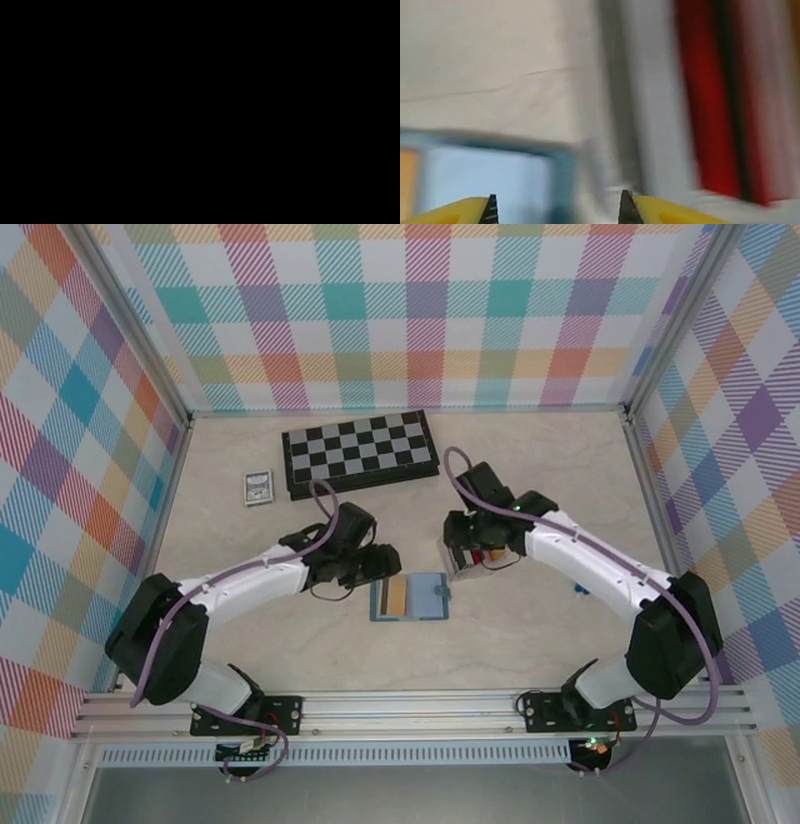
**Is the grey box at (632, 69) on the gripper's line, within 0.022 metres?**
No

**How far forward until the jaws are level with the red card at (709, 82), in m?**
0.079

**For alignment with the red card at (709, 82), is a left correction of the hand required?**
No

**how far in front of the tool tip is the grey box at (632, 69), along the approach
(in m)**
0.126

